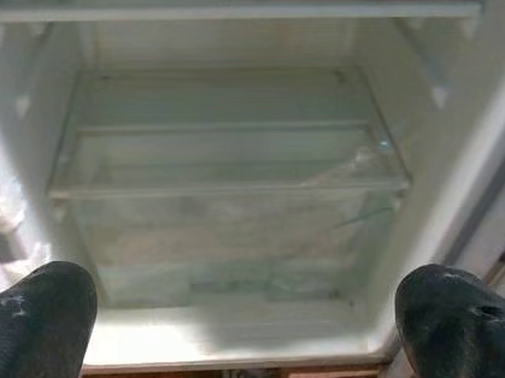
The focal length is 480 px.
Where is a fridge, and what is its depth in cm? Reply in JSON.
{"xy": [254, 205], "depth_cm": 53.2}
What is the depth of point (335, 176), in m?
0.518
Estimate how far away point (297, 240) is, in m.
0.583
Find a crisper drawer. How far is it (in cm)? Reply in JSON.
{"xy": [174, 249], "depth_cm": 58.6}
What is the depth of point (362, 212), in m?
0.547
